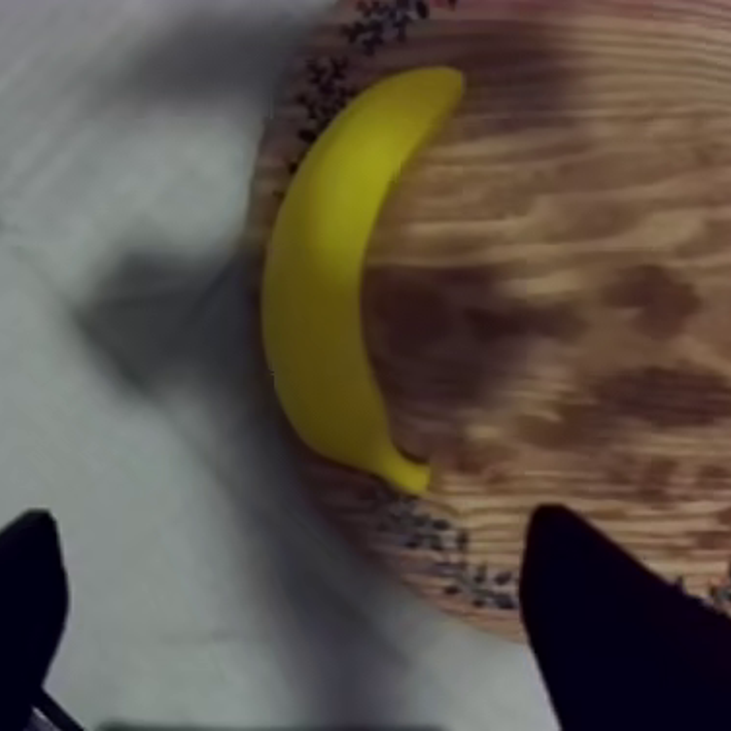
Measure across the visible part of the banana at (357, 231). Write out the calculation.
Actual span ≈ 12.8 cm
Endpoints: (339, 463), (369, 87)
Span in pixels = √((369 − 339)² + (463 − 87)²) = 377 px
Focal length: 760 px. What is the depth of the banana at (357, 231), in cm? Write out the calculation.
Depth = focal length × actual span / span in pixels = 760 × 12.8 / 377 = 25.8 cm
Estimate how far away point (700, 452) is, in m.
0.267
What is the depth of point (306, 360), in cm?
24.2
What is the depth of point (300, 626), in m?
0.291
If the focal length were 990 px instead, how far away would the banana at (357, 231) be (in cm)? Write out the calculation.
Depth = focal length × actual span / span in pixels = 990 × 12.8 / 377 = 33.6 cm
